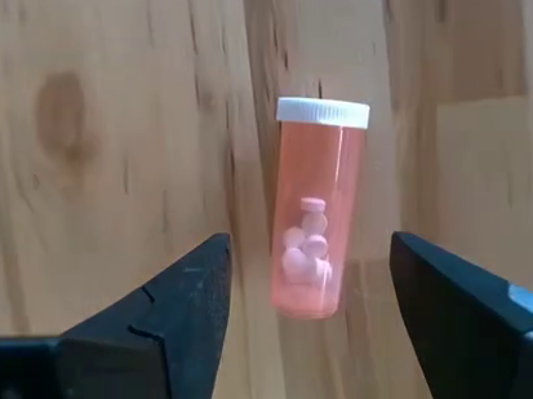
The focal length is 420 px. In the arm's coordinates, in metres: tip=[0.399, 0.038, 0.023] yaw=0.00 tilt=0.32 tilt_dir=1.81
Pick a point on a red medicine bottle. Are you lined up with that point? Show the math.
Red medicine bottle: at (311, 207)
Spot straight below the gripper: (317, 232)
Error right in the picture ≈ -0.002 m
Error up in the picture ≈ 0.008 m
Picture right, in the arm's axes = (cos(yaw), sin(yaw)) = (cos(0.00), sin(0.00)) = (1.000, 0.000)
Picture up, in the arm's axes = (-sin(yaw), cos(yaw)) = (0.000, 1.000)
Move = error right × picture right + error up × picture up = -0.002 × (1.000, 0.000) + 0.008 × (0.000, 1.000) = (-0.002, 0.008) m
New position = tip + move = (0.399, 0.038) + (-0.002, 0.008) = (0.397, 0.046) m
Distance to move = √((-0.002)² + 0.008²) = 0.008 m
Lined up (within 0.02 m)? 0.008 < 0.02, so yes
